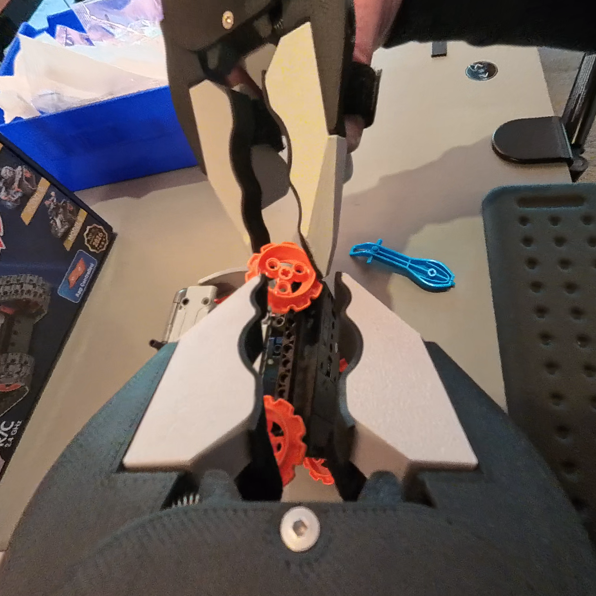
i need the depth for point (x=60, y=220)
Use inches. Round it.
It's 13 in away.
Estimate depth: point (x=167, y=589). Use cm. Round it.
Roughly 4 cm.
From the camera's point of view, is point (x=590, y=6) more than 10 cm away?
yes
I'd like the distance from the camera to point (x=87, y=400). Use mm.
Depth: 301 mm.
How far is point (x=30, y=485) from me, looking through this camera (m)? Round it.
About 0.28 m.
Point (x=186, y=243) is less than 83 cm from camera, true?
yes
